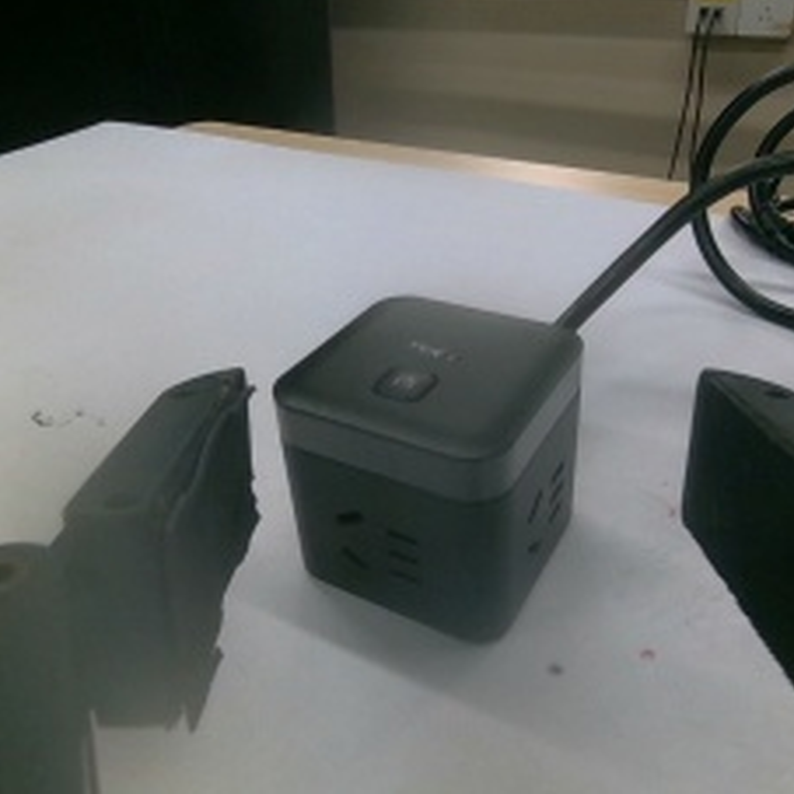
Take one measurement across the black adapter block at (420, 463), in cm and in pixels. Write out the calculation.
Physical size: about 7.6 cm
Edge pixels: (392, 605), (452, 307)
Size in the image = sqrt((452 - 392)^2 + (605 - 307)^2) = 304 px
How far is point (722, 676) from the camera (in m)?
0.169
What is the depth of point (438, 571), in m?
0.172
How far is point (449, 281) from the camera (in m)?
0.348
